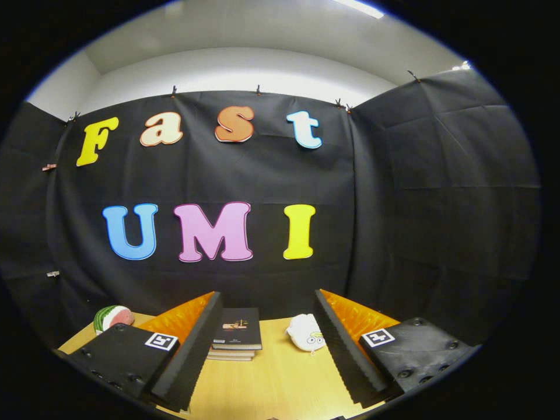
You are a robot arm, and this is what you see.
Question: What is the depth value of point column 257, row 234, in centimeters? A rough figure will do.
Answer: ~90cm

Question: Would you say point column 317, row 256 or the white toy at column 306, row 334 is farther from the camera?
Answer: point column 317, row 256

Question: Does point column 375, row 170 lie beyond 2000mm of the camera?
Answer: no

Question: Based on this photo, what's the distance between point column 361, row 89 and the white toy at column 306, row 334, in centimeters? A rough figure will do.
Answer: ~197cm

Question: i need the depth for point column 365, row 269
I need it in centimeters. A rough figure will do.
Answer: ~97cm

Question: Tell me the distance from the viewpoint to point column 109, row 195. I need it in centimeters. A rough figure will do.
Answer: ~69cm

